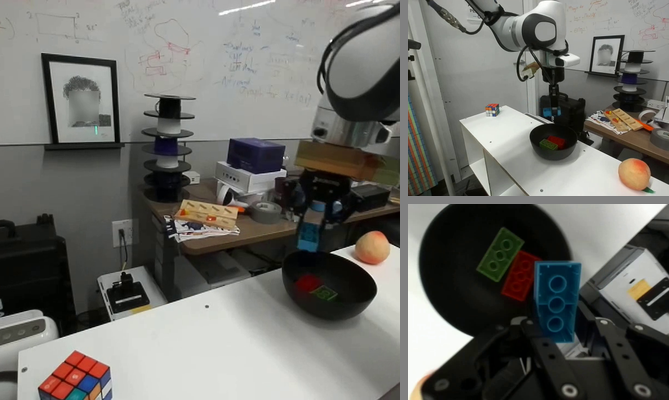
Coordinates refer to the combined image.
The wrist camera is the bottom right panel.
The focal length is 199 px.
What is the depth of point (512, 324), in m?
0.130
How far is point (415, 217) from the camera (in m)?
0.256
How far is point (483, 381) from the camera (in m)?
0.095
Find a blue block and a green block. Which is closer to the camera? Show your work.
Blue block: pixel (556, 294), depth ~ 15.6 cm
Green block: pixel (500, 255), depth ~ 25.6 cm
Comparison: 15.6 < 25.6
Answer: blue block
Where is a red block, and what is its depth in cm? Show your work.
Pixel: (520, 276)
Edge pixels: (512, 298), (529, 253)
Apparent size = sqrt((529 - 512)**2 + (298 - 253)**2) = 48 px
Actual size ~ 6.2 cm
Depth = focal length * actual size / apparent size = 199 * 6.2 / 48 = 25.7 cm
